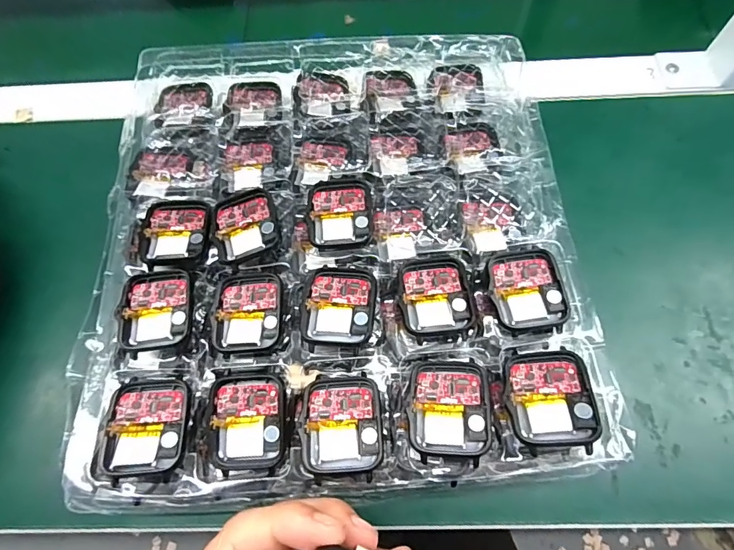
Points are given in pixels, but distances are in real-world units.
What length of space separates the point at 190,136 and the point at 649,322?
1.064 feet

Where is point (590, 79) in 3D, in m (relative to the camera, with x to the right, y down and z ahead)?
(0.181, -0.159, 0.343)

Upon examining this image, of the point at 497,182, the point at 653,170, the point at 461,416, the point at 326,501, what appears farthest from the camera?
the point at 653,170

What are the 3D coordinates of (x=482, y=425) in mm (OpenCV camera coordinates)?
(52, 68, 192)

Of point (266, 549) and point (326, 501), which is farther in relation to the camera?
point (326, 501)

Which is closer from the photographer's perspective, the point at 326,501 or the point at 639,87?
the point at 326,501

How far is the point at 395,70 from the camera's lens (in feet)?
0.98

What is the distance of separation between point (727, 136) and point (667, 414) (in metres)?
0.22

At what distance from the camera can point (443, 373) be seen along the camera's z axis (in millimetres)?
208

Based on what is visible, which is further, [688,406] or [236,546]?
[688,406]

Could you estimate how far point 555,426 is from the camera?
192mm

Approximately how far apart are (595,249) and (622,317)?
0.05 meters

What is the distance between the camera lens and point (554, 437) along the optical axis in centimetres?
19.0

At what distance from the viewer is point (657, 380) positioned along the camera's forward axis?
0.840 ft

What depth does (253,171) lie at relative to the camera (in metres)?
0.27

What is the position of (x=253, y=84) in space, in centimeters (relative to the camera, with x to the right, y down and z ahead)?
(-8.1, -13.5, 30.0)

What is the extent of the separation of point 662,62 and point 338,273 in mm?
328

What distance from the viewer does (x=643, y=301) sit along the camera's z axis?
276mm

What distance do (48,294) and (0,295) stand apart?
2.7 cm

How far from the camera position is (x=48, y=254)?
1.017 feet

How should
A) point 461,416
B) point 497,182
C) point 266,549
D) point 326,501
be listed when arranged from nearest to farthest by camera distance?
1. point 266,549
2. point 326,501
3. point 461,416
4. point 497,182

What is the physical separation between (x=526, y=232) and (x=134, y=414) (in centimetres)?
22.8

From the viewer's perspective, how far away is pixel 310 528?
0.496 feet
